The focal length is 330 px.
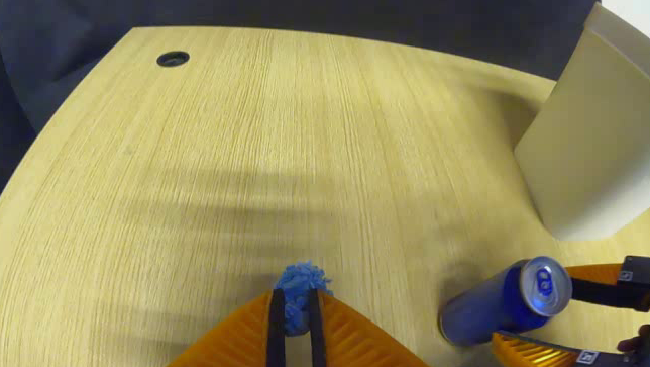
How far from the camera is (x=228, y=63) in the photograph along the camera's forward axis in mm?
422

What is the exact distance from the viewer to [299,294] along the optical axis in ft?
0.443

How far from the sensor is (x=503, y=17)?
1.684 ft

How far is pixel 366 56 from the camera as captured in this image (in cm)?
49.7

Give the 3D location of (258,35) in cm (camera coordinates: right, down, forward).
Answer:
(-11.0, -28.6, 49.2)

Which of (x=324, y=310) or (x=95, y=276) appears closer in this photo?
(x=324, y=310)

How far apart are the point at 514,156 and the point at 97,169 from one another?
0.501 meters

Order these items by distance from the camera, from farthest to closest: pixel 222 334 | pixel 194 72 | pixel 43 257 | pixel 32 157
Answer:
1. pixel 194 72
2. pixel 32 157
3. pixel 43 257
4. pixel 222 334

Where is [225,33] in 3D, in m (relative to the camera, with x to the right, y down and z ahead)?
(-0.169, -0.293, 0.485)

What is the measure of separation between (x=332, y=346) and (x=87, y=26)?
2.127 ft

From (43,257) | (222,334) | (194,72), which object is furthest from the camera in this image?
(194,72)

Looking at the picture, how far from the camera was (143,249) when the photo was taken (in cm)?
23.0

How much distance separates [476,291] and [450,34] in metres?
0.581

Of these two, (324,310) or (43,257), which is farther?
(43,257)

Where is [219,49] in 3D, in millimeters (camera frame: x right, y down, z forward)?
(-163, -238, 447)

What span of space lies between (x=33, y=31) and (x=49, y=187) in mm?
361

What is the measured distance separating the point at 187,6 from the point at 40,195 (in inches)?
17.71

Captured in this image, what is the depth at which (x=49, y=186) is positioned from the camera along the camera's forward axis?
0.241 meters

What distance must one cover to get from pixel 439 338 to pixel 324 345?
17.7 cm

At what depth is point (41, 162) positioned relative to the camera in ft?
0.838

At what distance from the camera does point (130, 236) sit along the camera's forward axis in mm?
234

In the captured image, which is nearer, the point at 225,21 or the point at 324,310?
the point at 324,310

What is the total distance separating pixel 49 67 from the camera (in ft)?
1.308
